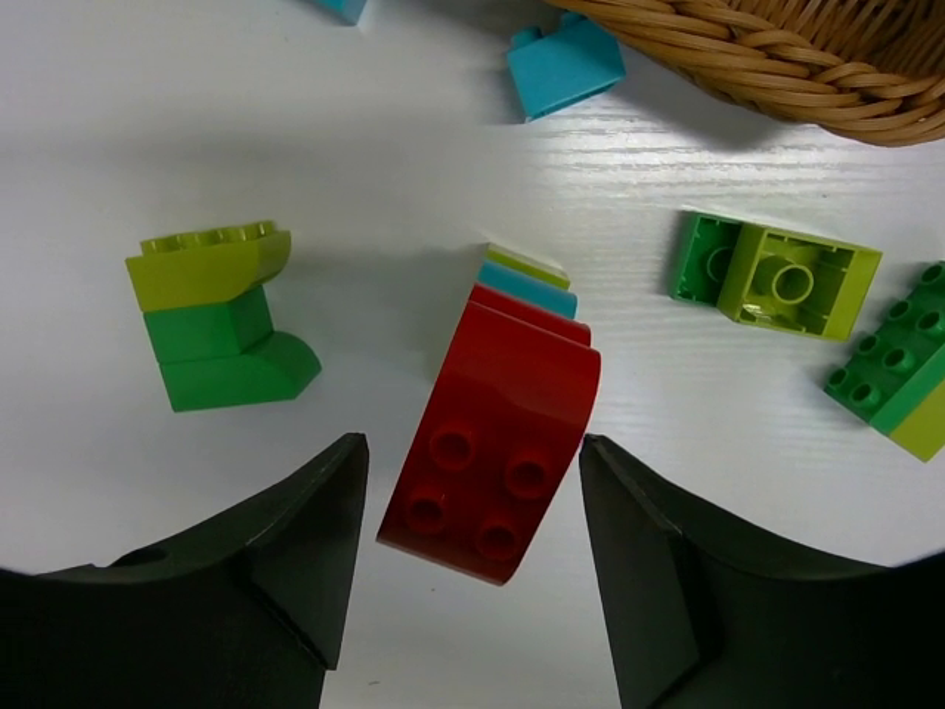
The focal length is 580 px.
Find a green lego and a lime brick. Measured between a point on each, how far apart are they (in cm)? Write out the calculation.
Green lego: pixel (802, 284), depth ≈ 19.0 cm
Lime brick: pixel (211, 266), depth ≈ 19.3 cm
Difference in the image plane ≈ 19.6 cm
Depth difference = 19.3 - 19.0 = 0.3 cm
Total distance = √(difference in the image plane² + depth difference²) = √(19.6² + 0.3²) = 19.6 cm
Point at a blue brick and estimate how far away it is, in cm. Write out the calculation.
Location: (572, 65)
Edges: (554, 34), (580, 100)
Size in the image = √((580 - 554)² + (100 - 34)²) = 71 px
Real size ≈ 2.0 cm
Depth = focal length × real size / size in the image = 580 × 2.0 / 71 = 16.3 cm
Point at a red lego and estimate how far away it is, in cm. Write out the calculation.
Location: (507, 414)
Edges: (448, 565), (540, 328)
Size in the image = √((540 - 448)² + (565 - 328)²) = 254 px
Real size ≈ 5.5 cm
Depth = focal length × real size / size in the image = 580 × 5.5 / 254 = 12.6 cm
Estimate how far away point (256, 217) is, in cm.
21.8
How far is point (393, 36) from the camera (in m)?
0.196
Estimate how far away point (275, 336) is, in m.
0.226
